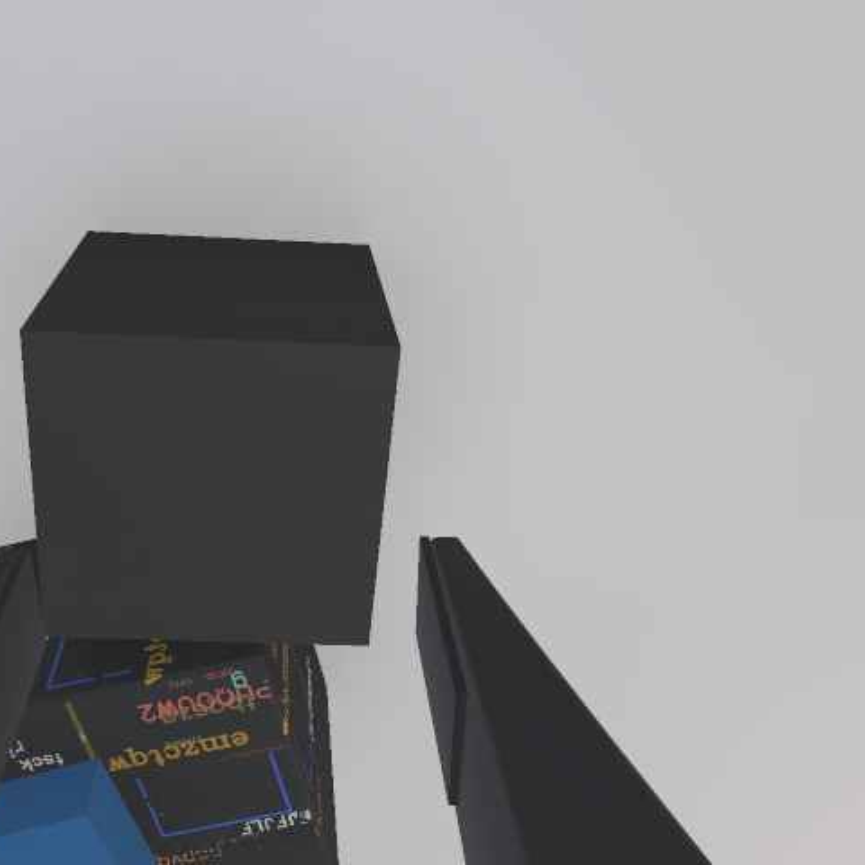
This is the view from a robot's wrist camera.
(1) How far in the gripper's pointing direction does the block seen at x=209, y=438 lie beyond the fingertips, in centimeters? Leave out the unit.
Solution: 3.1
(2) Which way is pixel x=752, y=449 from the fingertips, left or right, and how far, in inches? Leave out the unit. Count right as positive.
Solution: 4.6
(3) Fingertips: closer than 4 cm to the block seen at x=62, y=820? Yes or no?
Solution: No.
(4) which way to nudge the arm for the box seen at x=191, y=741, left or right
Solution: left
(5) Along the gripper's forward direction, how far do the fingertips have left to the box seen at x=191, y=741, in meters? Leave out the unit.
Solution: 0.027
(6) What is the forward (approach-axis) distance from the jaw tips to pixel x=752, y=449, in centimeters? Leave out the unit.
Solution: 9.0
